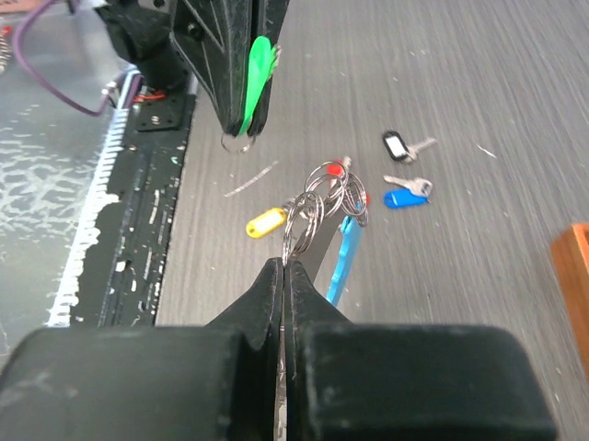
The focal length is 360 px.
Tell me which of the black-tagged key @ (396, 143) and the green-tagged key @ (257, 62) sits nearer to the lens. the green-tagged key
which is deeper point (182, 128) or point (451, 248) point (182, 128)
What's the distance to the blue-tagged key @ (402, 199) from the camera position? about 15.7 inches
